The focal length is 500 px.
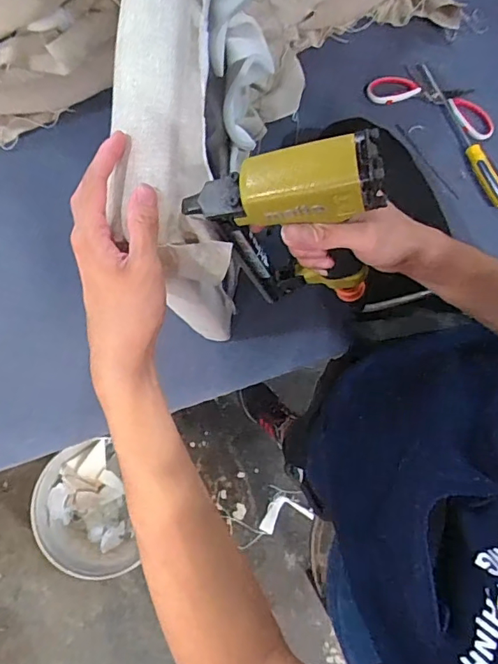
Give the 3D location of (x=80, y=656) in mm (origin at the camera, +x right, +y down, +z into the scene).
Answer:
(-463, 886, 1427)

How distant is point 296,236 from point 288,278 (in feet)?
0.393

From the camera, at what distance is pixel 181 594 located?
1.118 ft

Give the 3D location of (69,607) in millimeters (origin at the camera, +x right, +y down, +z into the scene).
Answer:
(-498, 760, 1432)

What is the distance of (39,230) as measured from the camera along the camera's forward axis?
825 mm

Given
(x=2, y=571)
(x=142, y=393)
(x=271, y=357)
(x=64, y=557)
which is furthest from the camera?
(x=2, y=571)

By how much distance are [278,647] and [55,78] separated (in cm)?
76.3

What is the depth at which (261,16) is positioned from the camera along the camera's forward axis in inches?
27.48

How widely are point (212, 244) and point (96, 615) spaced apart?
141.7 cm

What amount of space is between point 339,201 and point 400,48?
68.4 centimetres

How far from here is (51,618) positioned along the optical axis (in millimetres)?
1427

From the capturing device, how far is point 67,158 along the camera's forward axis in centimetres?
80.1

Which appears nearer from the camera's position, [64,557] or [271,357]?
[271,357]

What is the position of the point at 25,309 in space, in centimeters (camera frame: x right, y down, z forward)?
(-36.4, -3.8, 80.1)

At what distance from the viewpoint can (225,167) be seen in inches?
31.10

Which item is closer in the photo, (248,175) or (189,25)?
(248,175)

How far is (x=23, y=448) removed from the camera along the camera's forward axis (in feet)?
2.510

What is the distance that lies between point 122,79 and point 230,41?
37.5 centimetres

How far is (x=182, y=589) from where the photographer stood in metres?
0.341

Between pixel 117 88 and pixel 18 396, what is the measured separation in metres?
0.534

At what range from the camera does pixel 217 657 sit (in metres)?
0.333

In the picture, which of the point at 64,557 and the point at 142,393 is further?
the point at 64,557

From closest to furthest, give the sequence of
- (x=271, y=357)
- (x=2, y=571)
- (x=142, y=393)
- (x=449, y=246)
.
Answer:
(x=142, y=393) → (x=449, y=246) → (x=271, y=357) → (x=2, y=571)
